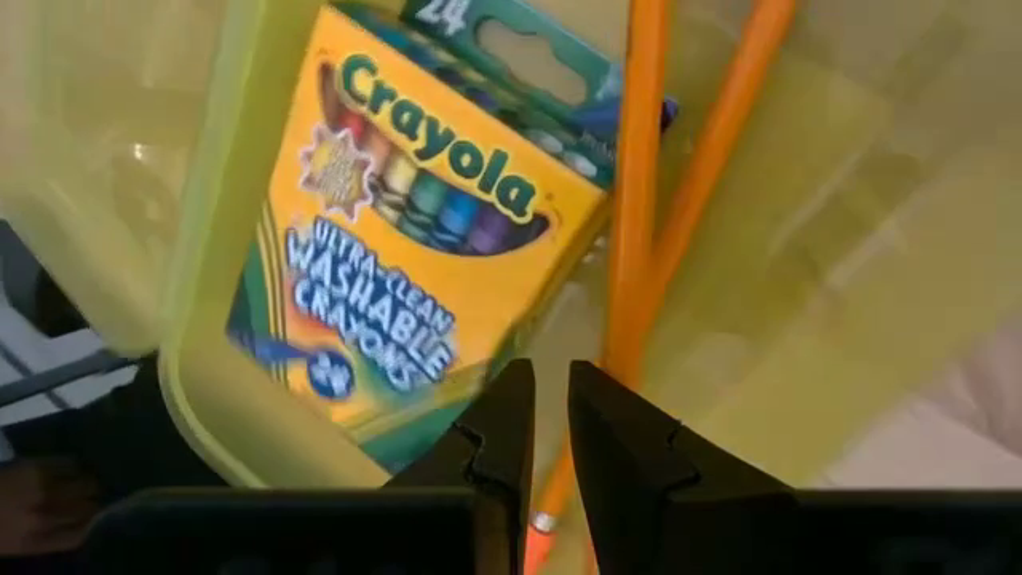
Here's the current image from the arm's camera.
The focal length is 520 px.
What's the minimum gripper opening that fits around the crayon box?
It measures about 2.8 in.
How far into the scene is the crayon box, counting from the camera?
4.4 in, roughly.
